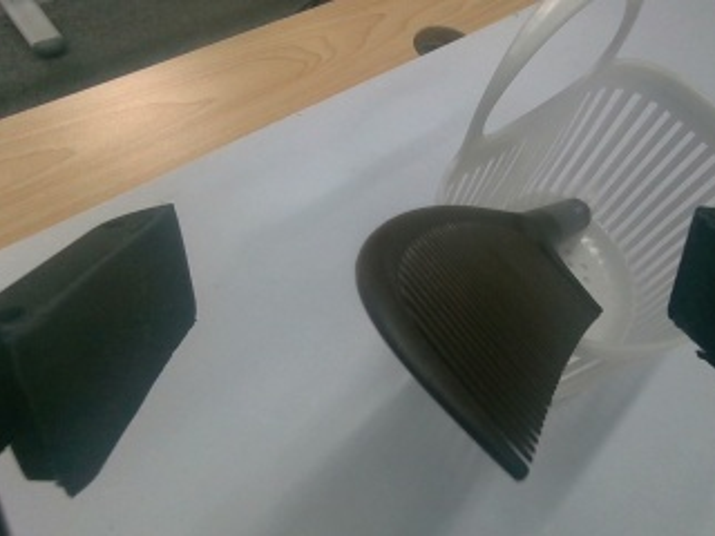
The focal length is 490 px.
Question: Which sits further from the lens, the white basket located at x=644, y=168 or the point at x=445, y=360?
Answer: white basket located at x=644, y=168

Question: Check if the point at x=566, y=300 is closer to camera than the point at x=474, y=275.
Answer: No

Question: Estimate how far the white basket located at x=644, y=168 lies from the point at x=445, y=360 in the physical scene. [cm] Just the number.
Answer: 19.0

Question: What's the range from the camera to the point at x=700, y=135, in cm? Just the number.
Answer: 19.0

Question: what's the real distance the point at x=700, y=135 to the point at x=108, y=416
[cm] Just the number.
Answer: 22.8

